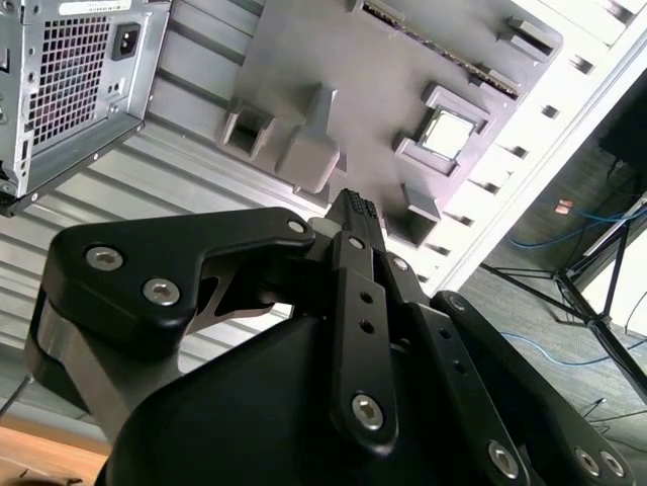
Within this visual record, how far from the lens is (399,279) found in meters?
0.118

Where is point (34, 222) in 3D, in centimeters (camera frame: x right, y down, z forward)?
(-30.2, -1.9, 41.6)

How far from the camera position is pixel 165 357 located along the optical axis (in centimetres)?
7.3

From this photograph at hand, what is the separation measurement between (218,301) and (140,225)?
0.028 m

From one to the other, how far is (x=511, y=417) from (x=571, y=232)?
152.0 cm

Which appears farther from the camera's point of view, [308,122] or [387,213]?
[387,213]

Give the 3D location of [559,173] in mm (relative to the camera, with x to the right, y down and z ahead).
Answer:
(755, -213, 1263)

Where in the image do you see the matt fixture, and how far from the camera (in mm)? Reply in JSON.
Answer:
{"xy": [303, 61], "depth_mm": 319}

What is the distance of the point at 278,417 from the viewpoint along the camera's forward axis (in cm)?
6.3

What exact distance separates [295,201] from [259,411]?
33.7 cm

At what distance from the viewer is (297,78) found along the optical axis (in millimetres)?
326

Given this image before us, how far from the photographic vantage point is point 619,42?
309 millimetres

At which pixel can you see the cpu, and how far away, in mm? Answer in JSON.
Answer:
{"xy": [448, 134], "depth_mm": 332}

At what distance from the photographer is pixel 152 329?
6.7cm

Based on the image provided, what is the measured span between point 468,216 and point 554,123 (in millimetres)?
109

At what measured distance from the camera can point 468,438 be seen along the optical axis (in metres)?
0.066

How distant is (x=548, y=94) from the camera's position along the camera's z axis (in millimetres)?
331

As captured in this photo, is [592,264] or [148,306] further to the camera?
[592,264]

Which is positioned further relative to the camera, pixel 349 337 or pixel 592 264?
pixel 592 264
